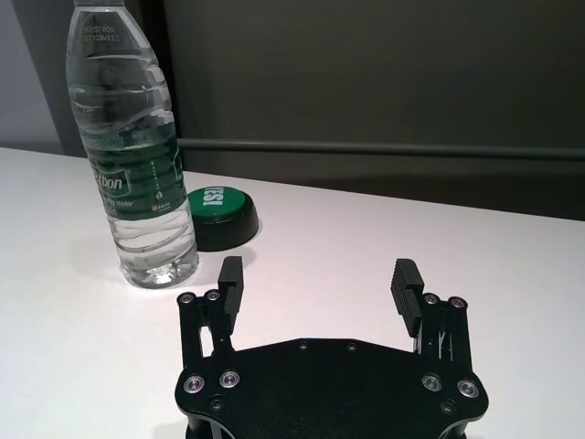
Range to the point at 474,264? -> 32.8 cm.
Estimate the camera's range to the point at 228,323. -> 13.8 cm.
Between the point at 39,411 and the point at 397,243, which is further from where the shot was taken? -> The point at 397,243.
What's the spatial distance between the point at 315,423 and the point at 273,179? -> 92.7 cm.
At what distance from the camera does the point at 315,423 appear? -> 9.1 cm.
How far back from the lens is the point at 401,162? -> 92.2 cm.
